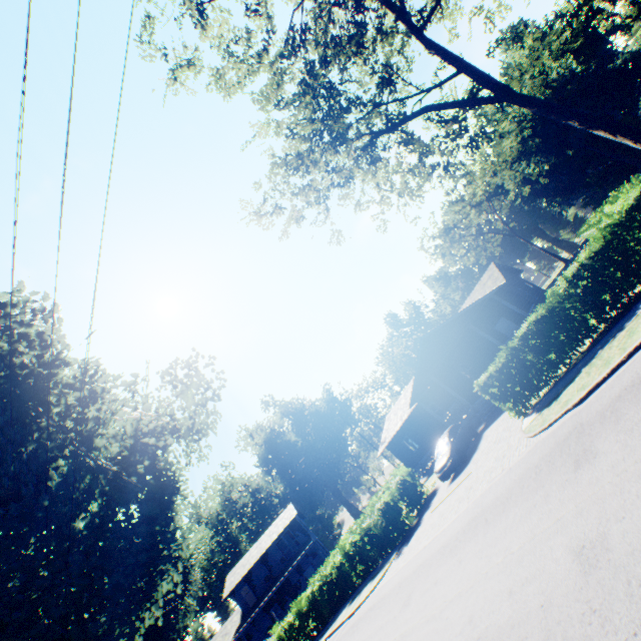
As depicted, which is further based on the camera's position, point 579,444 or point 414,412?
point 414,412

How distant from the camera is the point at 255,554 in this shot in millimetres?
39094

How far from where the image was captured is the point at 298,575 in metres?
37.2

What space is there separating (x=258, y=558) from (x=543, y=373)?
1536 inches

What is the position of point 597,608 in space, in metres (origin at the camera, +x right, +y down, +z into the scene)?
(3.55, 3.70, 4.11)

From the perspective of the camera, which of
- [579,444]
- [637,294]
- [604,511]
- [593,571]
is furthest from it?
[637,294]

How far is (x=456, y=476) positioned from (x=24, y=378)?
19643mm

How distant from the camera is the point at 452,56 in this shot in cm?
1434

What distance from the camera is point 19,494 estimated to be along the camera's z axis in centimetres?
1086

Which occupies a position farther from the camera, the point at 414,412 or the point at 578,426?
the point at 414,412

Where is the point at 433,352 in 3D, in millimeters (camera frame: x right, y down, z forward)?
(8509, 2382, 24203)

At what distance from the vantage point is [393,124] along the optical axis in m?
18.2

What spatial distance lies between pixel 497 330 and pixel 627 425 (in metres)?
21.1

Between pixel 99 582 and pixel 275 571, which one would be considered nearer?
pixel 99 582

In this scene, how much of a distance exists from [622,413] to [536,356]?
632 cm

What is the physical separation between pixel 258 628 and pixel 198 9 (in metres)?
50.7

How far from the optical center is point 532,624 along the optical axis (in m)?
4.93

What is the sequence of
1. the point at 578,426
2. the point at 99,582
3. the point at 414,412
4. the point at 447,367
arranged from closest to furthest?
the point at 578,426
the point at 99,582
the point at 447,367
the point at 414,412

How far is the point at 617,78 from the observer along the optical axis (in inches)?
1478

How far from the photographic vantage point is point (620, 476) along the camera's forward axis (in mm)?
5473

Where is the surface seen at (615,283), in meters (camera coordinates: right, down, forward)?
(10.13, -1.26, 11.01)

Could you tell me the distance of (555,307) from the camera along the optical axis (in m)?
12.4

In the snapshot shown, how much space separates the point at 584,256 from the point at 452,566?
11126 mm
